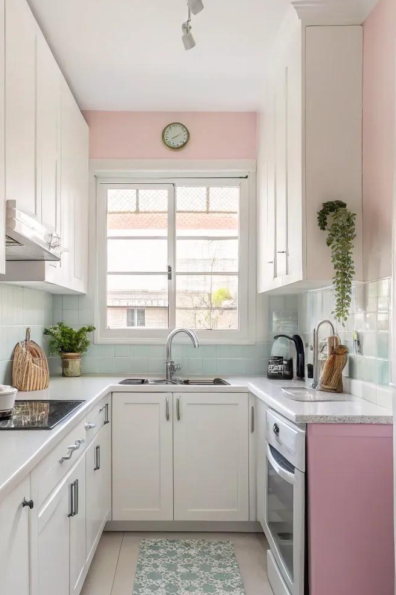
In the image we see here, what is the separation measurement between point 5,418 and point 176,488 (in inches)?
57.6

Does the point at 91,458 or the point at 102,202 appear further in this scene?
the point at 102,202

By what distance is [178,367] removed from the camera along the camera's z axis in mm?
3543

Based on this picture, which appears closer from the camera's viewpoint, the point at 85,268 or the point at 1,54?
the point at 1,54

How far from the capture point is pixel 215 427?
3.05m

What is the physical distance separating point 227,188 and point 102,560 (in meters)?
2.53

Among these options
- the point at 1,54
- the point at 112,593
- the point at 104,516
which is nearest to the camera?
the point at 1,54

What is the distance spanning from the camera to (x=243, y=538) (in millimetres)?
3017

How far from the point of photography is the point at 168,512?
9.84 feet

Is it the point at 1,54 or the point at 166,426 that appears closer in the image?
the point at 1,54

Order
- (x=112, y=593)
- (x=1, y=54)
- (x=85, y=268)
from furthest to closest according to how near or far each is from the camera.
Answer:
(x=85, y=268), (x=112, y=593), (x=1, y=54)

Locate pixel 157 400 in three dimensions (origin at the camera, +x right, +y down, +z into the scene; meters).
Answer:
(-0.24, 0.61, 3.03)

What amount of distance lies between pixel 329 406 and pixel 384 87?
138 cm

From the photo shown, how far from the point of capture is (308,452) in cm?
202

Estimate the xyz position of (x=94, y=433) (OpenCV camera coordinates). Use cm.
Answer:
(-51, 67, 250)

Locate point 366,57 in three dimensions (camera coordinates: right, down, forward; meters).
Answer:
(0.77, -1.11, 2.54)

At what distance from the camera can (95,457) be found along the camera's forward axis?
254 cm

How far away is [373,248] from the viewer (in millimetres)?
2429

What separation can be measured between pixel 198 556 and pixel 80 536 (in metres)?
0.89

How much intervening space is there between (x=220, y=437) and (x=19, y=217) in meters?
1.80

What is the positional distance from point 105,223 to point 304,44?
176cm

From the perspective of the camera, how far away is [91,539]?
2.40 metres

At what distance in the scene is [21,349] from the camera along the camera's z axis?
8.91 ft
